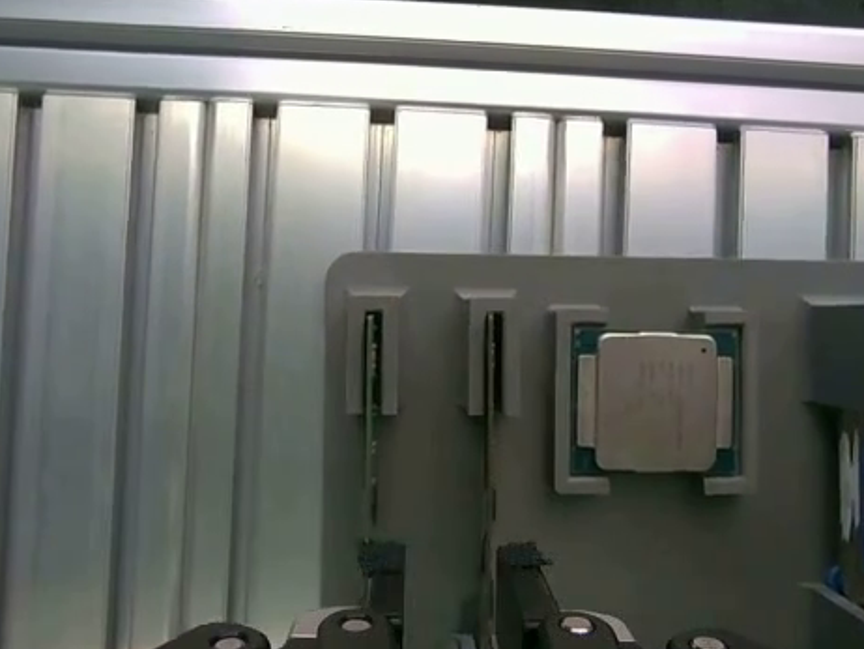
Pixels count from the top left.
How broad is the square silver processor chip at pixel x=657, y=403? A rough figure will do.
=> ~4 cm
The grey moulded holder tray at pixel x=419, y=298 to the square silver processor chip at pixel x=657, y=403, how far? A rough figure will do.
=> ~8 cm
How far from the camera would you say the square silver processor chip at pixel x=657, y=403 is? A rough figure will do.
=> ~23 cm
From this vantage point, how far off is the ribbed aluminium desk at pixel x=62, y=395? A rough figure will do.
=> ~24 cm
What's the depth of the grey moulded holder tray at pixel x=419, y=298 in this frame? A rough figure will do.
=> ~24 cm
